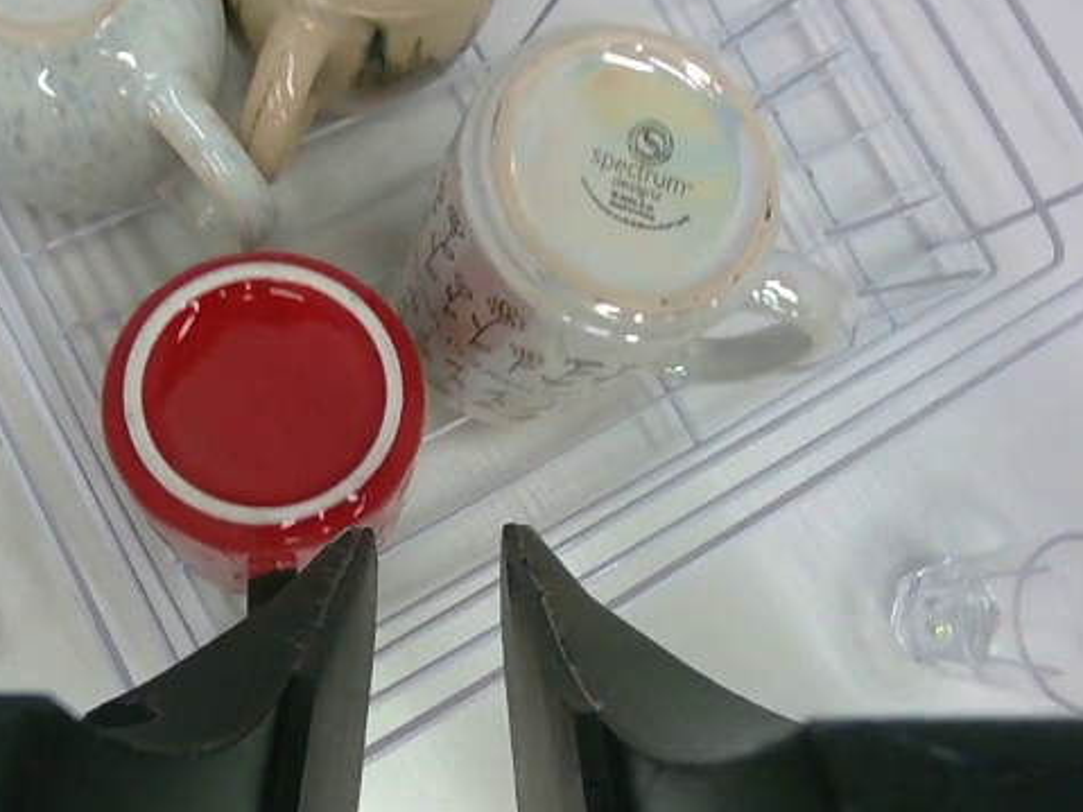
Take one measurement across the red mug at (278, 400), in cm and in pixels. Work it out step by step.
Real size ≈ 8.1 cm
Edge pixels: (122, 481), (408, 334)
Size in the image = √((408 - 122)² + (481 - 334)²) = 322 px
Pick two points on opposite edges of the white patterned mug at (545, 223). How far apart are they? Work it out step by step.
Real size ≈ 10.5 cm
Edge pixels: (408, 279), (767, 135)
Size in the image = √((767 - 408)² + (279 - 135)²) = 387 px
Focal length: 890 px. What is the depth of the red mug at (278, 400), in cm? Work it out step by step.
Depth = focal length × real size / size in the image = 890 × 8.1 / 322 = 22.4 cm
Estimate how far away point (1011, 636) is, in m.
0.341
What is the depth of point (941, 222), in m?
0.403
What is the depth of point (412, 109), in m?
0.359
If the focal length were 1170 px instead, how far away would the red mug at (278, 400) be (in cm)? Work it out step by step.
Depth = focal length × real size / size in the image = 1170 × 8.1 / 322 = 29.4 cm
